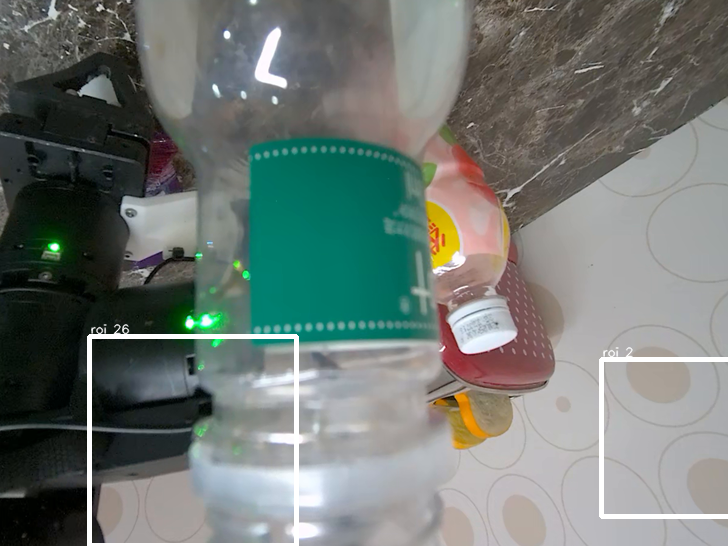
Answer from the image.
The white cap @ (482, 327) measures 2.9 centimeters across.
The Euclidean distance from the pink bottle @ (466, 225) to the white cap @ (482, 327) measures 4.9 centimeters.
